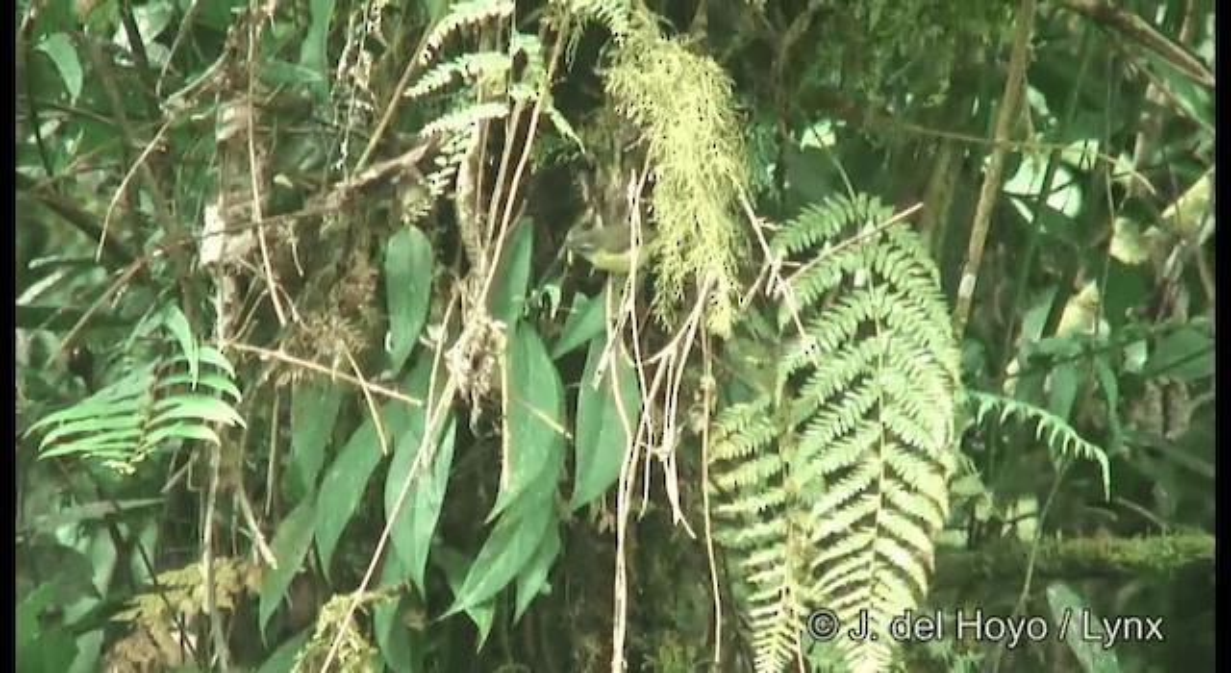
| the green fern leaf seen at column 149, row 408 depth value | 2.335 meters |
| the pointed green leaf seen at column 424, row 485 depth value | 2.331 meters |
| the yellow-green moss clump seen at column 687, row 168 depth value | 2.300 meters |
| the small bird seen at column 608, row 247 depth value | 2.326 meters |
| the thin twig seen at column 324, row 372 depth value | 2.371 meters |
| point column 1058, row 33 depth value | 2.394 meters |
